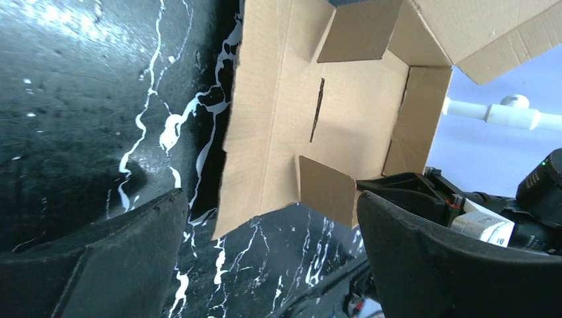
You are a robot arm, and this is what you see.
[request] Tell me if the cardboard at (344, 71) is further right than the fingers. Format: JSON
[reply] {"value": true}
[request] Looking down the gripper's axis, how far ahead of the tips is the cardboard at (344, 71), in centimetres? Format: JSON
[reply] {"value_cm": 17.3}
